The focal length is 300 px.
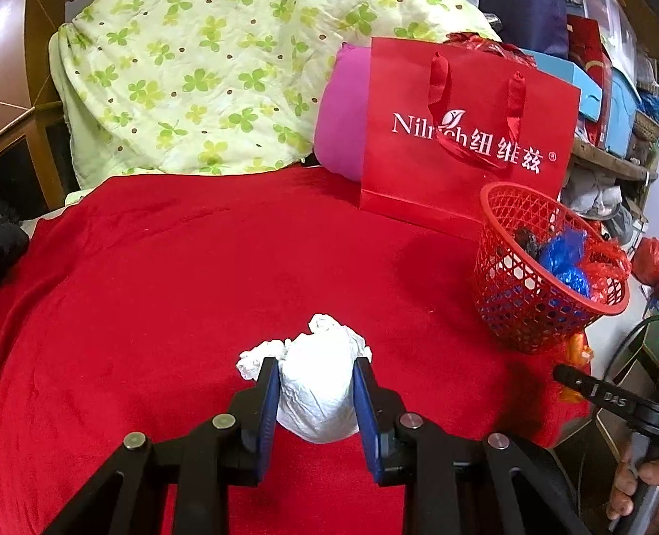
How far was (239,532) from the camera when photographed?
158mm

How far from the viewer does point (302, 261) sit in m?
0.44

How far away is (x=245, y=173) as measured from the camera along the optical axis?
0.85m

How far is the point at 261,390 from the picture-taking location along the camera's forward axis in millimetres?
92

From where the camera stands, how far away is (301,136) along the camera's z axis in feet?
3.05

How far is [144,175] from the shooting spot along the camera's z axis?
25.40 inches

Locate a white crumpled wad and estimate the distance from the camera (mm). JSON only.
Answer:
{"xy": [318, 388], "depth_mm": 103}

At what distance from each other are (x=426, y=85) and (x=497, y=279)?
312mm

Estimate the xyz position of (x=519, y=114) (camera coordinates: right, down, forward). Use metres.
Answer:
(0.289, -0.237, 0.333)

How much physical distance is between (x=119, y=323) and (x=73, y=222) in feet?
1.27

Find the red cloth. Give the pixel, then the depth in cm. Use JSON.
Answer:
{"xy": [168, 297], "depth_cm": 38.0}

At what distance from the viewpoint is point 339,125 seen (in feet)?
2.11

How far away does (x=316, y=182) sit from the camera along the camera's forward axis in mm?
693

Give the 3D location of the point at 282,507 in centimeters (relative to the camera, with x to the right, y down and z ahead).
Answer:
(-3.5, 19.5, 18.0)

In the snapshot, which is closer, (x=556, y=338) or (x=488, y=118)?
(x=556, y=338)

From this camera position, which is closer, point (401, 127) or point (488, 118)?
point (488, 118)

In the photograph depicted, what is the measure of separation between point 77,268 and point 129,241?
13.9 centimetres

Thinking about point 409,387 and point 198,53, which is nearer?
point 409,387

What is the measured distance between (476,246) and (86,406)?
0.63 meters
